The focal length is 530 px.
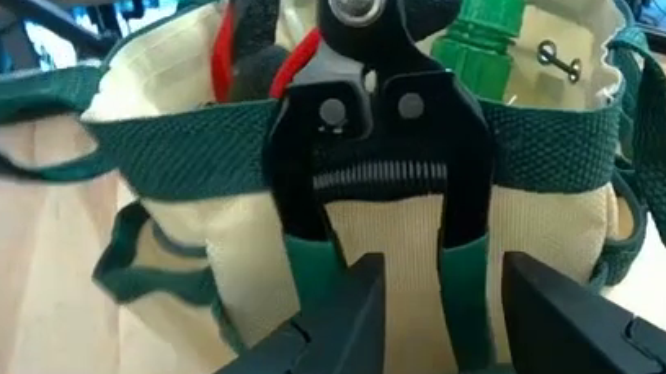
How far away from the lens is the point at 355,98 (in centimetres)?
10.3

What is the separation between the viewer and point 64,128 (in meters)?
0.516

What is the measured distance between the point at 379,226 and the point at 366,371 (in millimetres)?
39

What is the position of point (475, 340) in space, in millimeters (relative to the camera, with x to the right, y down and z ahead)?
(31, 33, 112)

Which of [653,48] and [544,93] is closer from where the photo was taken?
[544,93]

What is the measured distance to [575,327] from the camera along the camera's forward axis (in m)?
0.070

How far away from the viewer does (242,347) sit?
0.411 ft

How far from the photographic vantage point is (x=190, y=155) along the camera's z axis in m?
0.117

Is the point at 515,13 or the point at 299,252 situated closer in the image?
the point at 299,252

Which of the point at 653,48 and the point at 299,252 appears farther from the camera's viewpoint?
the point at 653,48

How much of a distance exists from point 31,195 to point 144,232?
0.289m

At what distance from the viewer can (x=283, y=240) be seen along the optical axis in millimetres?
116

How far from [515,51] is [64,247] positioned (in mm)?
283

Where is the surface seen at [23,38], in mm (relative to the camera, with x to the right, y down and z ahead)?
(-780, -378, 1463)

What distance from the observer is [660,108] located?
12.9 cm

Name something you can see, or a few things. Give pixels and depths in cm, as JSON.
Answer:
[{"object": "pruners", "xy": [376, 144], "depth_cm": 10.6}]

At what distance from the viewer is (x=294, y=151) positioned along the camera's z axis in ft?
0.356

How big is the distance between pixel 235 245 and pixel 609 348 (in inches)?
3.15
